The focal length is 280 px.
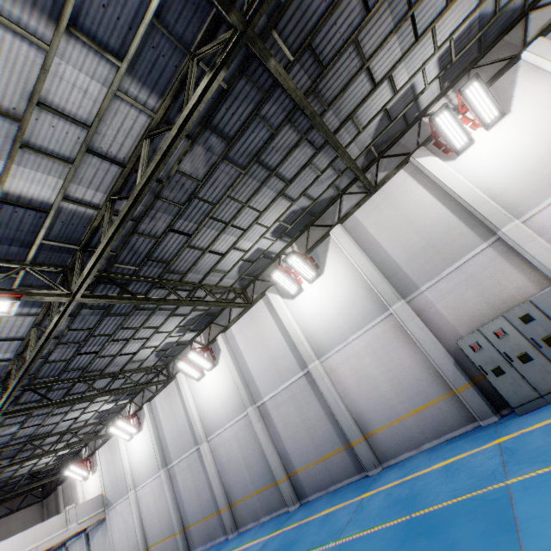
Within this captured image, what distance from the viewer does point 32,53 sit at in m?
4.53

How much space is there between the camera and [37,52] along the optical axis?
455 cm

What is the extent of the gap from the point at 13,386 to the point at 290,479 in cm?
1096

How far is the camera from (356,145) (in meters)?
9.91

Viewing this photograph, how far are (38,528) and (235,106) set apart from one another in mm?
25666

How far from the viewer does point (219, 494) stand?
43.2 ft

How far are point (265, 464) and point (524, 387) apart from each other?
10100 millimetres

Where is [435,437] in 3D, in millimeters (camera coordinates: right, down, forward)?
(5036, 5117, 8688)

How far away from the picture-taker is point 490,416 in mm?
7809

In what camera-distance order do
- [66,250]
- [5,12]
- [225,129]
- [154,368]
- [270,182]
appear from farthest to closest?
[154,368], [270,182], [66,250], [225,129], [5,12]

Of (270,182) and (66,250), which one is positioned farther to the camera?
(270,182)

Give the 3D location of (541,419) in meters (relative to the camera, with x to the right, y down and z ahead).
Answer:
(6.12, 3.32, 6.34)

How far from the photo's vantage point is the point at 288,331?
12.0m

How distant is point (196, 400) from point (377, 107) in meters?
15.8

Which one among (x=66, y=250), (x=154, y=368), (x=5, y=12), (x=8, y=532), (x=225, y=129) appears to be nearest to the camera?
(x=5, y=12)

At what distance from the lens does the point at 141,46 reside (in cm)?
509

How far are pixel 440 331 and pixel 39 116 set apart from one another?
11.5 m

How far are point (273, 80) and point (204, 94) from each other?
8.04 feet

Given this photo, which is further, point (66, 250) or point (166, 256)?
point (166, 256)

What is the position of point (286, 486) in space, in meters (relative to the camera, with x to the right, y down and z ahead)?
(0.44, 8.59, 11.20)

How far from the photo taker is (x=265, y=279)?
1347 cm

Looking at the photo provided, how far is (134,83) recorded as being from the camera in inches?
216

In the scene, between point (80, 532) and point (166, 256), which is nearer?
point (166, 256)
